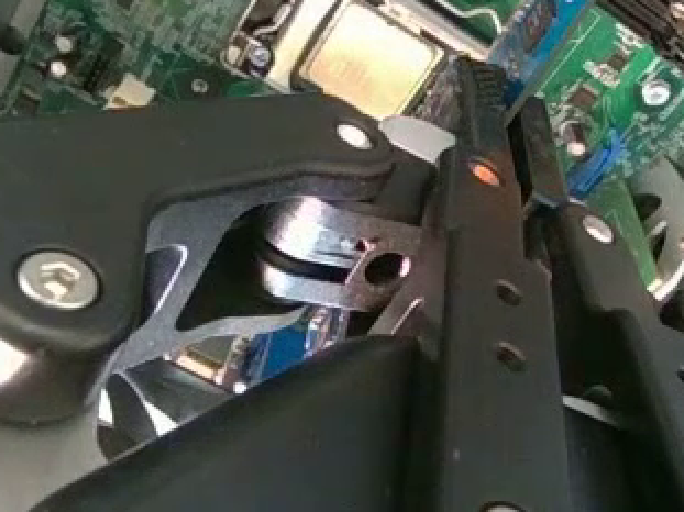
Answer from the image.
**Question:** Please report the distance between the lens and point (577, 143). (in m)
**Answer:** 0.251

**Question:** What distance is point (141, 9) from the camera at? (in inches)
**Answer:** 10.0

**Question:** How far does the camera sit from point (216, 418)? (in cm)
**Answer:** 7.7

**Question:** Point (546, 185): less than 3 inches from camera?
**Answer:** No.

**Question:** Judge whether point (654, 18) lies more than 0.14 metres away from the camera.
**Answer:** Yes.

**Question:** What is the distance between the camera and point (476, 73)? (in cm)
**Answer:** 15.7

